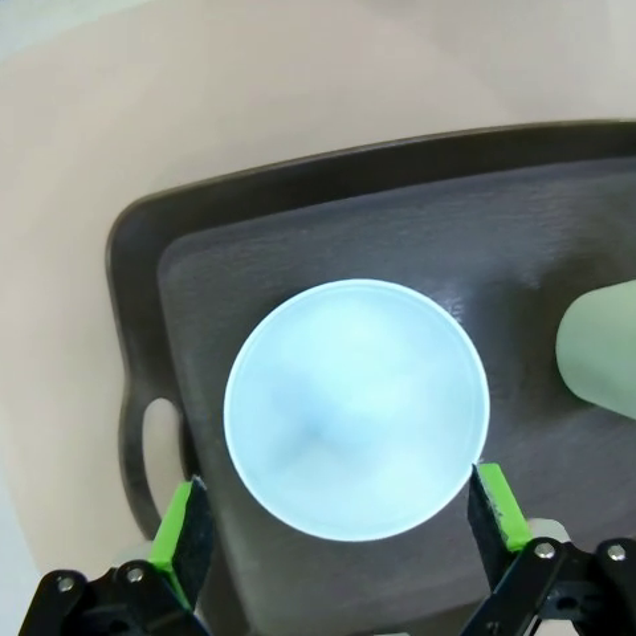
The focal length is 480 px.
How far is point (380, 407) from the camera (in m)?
0.232
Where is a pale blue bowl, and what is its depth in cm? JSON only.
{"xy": [358, 398], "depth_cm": 23.3}
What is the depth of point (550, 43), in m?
0.281
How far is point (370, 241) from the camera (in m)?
0.247
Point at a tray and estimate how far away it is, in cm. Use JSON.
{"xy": [505, 221], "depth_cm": 25.8}
